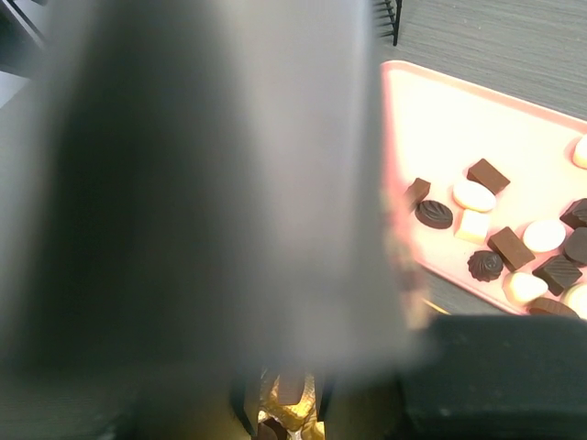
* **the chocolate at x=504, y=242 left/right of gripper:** right
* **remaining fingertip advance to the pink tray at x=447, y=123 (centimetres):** 25
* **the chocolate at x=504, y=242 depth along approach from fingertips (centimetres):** 11
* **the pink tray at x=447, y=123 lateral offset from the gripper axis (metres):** right 0.17
